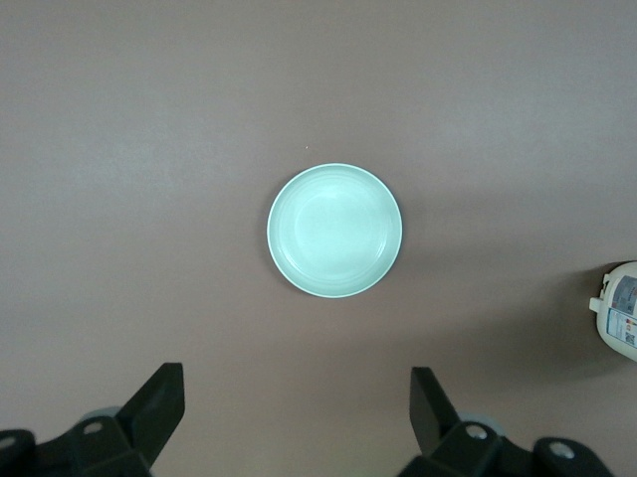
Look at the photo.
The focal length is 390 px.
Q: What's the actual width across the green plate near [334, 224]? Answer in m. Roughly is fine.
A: 0.18 meters.
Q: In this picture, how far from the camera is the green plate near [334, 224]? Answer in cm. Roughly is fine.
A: 54 centimeters.
